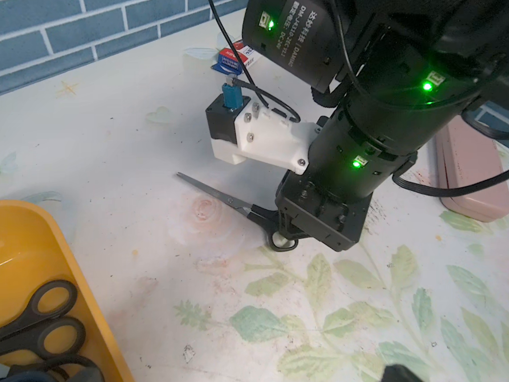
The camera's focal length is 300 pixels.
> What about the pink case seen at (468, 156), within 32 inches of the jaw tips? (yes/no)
Yes
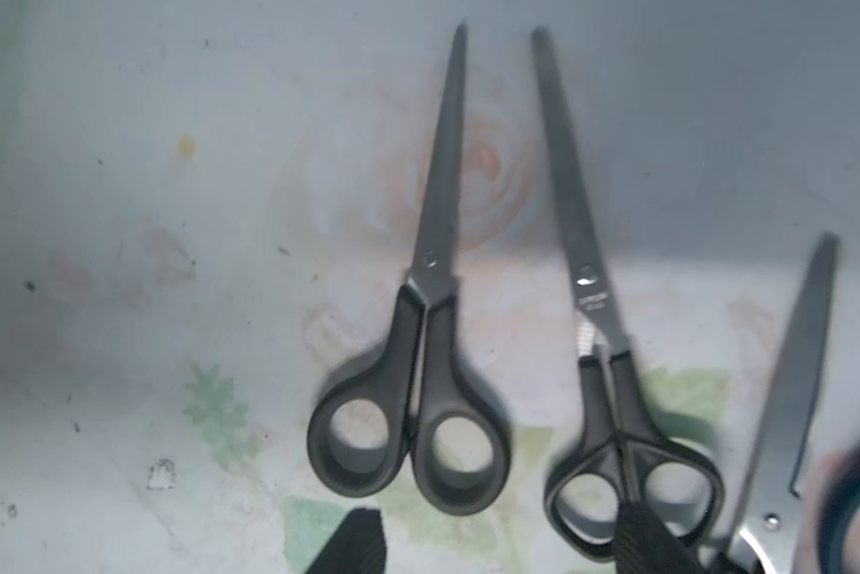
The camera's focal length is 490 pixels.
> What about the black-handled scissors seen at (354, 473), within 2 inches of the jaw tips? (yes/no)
No
